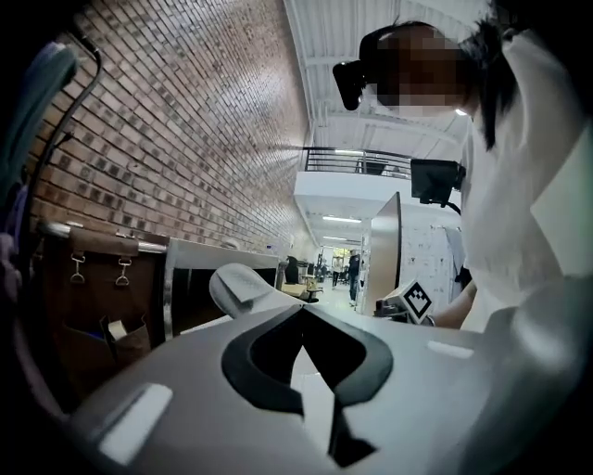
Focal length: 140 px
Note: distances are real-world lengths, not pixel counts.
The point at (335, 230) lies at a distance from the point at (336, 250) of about 0.76 m.
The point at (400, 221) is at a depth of 1.09 m.
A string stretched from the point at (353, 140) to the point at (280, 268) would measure 5.04 m.
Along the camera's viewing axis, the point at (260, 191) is 1.66 m out.
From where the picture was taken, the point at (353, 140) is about 4.05 m away.
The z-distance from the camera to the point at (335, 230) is 4.99 m.
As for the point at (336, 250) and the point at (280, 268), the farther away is the point at (336, 250).
